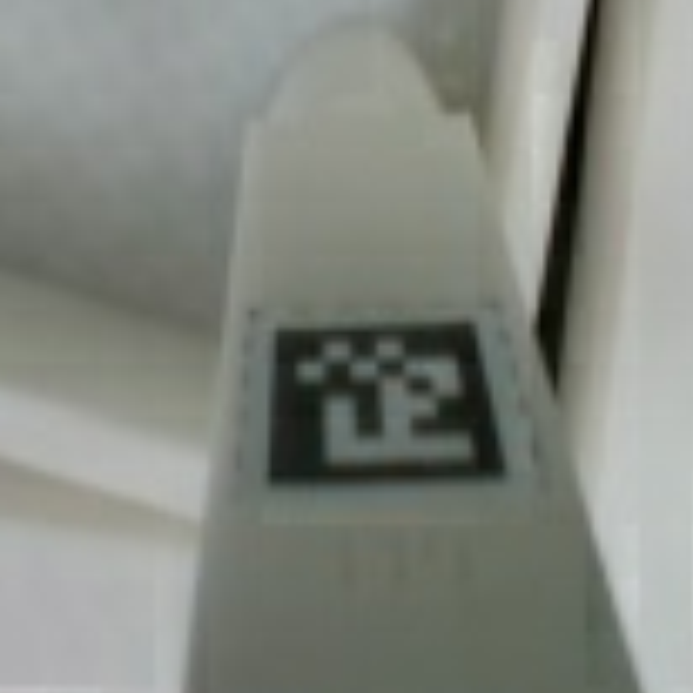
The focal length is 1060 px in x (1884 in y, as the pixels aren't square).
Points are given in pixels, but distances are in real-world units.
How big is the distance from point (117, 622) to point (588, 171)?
0.285 ft

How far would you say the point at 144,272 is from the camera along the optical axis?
0.181 metres

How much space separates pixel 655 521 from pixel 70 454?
92mm

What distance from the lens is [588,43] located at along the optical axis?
6.56 inches

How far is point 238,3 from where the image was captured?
0.172 metres

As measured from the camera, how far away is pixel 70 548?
6.81 inches

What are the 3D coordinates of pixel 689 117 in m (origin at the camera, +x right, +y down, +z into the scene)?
(0.049, -0.018, 0.152)

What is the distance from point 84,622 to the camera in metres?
0.175

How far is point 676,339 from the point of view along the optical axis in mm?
159

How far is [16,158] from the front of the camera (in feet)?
0.579

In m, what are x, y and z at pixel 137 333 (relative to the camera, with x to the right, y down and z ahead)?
(-0.036, -0.001, 0.181)

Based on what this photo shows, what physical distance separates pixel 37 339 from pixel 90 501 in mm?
18

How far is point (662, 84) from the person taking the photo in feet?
0.494

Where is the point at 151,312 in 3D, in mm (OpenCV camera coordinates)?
(-34, -3, 183)

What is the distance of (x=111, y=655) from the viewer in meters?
0.176

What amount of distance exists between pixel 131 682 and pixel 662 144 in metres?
0.097
